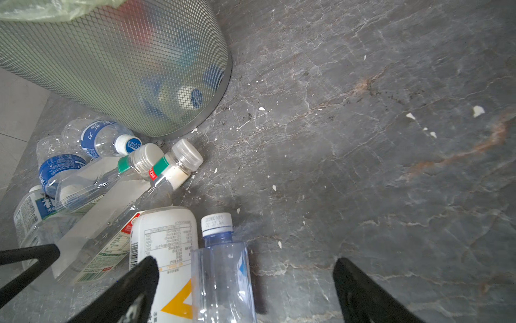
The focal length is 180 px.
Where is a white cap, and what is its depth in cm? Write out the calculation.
Position in the image: (215, 223)
Endpoints: (201, 226), (231, 221)
Apparent span = sqrt((231 - 201)^2 + (226 - 221)^2) = 30 px
True span: about 3.1 cm
Depth = focal length * true span / apparent span = 180 * 3.1 / 30 = 18.6 cm
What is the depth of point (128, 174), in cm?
24.7
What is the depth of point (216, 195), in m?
0.24
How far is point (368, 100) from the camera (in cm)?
20.0
